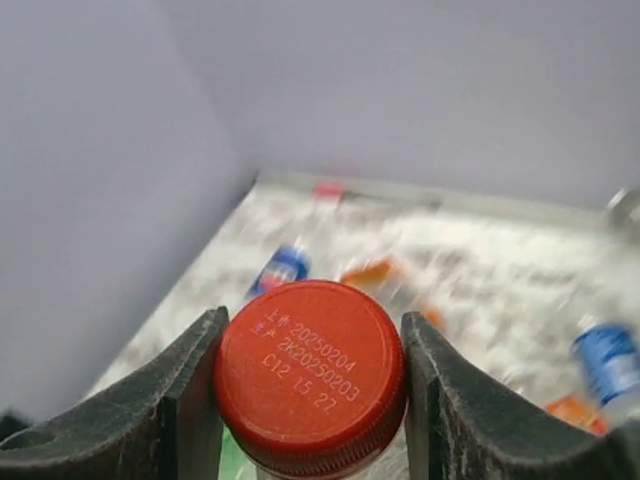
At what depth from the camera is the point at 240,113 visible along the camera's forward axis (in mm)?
985

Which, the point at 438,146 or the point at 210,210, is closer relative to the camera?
the point at 438,146

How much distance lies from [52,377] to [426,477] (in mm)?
836

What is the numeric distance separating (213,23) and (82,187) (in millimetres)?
296

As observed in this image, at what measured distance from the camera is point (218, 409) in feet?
0.396

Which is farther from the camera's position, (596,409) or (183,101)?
(183,101)

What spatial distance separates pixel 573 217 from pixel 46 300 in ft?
2.323

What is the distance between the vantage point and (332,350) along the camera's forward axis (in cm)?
12.0

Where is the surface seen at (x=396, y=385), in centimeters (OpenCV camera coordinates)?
(1.5, 2.8, 11.5)

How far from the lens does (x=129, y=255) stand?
915 millimetres

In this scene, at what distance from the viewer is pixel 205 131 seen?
1.006m

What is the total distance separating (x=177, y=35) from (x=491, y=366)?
0.666 m

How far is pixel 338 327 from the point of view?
0.124 m

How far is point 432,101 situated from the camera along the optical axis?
0.759 metres

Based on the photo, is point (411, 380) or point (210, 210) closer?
point (411, 380)

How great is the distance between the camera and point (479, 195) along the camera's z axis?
2.763 ft

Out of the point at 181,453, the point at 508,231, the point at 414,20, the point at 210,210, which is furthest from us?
the point at 210,210

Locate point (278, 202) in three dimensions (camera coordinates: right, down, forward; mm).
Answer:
(-67, -61, 993)

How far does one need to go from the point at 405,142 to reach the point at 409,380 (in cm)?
74.0

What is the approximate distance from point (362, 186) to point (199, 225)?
288 mm

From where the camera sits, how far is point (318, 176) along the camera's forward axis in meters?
1.008

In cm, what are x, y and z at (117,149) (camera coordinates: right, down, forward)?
(-29.1, -13.0, 87.3)

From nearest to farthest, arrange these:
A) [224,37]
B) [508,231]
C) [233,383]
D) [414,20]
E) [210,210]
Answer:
[233,383] < [414,20] < [508,231] < [224,37] < [210,210]
